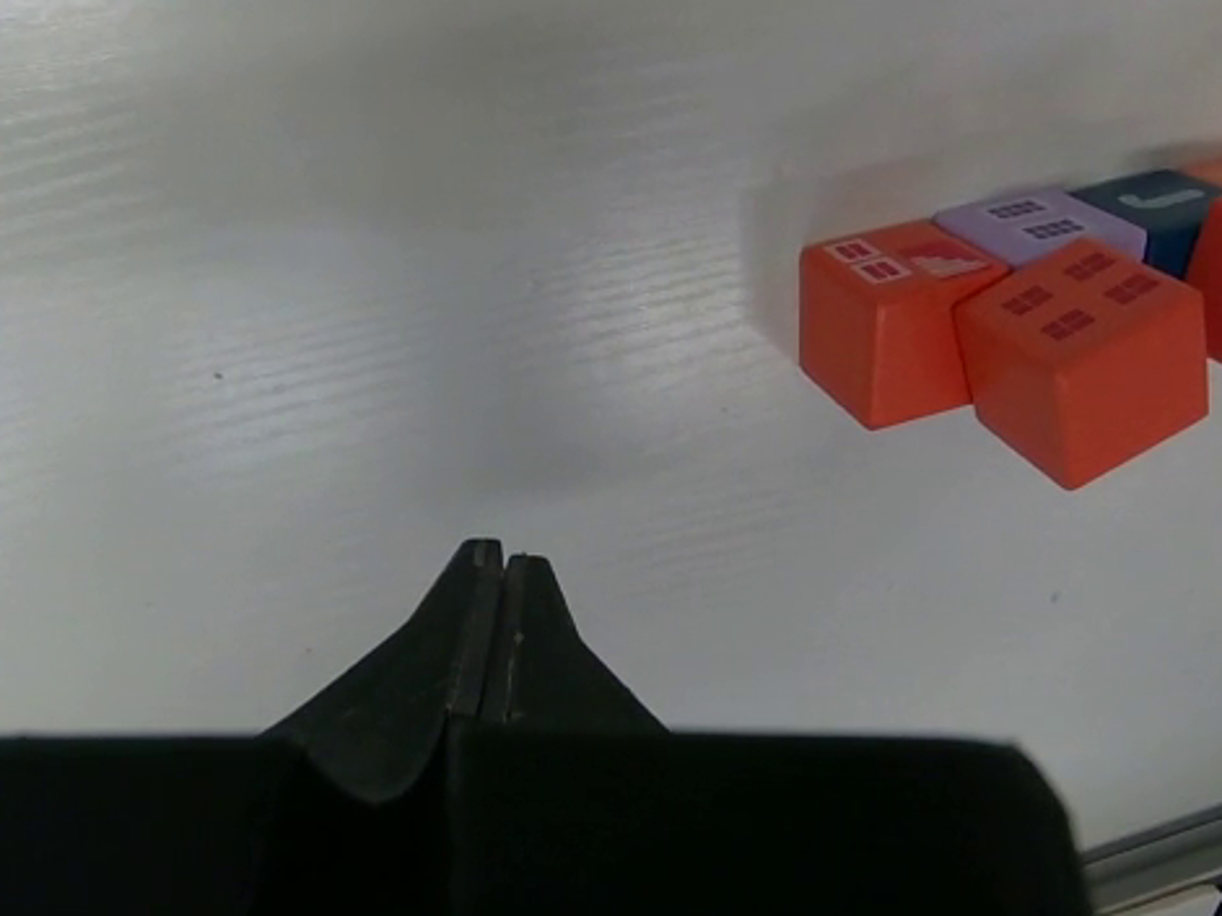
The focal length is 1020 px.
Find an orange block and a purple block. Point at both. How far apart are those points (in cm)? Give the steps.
Orange block: pixel (883, 291), depth ≈ 19.1 cm
Purple block: pixel (1020, 227), depth ≈ 20.6 cm
Difference in the image plane ≈ 3.6 cm
Depth difference = 20.6 - 19.1 = 1.5 cm
Distance = sqrt(difference in the image plane^2 + depth difference^2) = sqrt(3.6^2 + 1.5^2) = 3.9 cm
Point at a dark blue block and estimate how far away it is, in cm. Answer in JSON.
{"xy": [1163, 201], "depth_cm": 21.1}
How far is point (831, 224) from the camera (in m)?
0.211
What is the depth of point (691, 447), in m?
0.231
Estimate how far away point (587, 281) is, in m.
0.203
